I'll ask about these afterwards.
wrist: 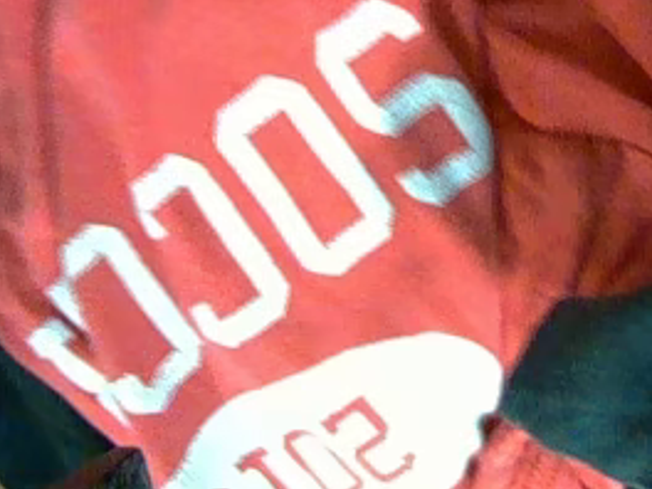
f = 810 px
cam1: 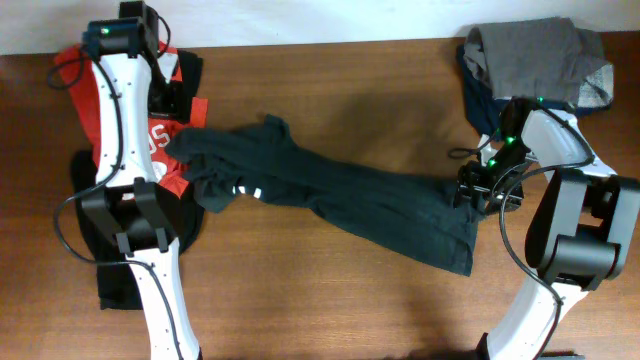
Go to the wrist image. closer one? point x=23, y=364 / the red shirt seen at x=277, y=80 the red shirt seen at x=277, y=80
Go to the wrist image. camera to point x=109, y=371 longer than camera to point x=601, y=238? yes
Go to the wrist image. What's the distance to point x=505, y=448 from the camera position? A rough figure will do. approx. 23 cm
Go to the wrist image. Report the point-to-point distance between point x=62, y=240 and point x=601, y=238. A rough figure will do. approx. 14 cm
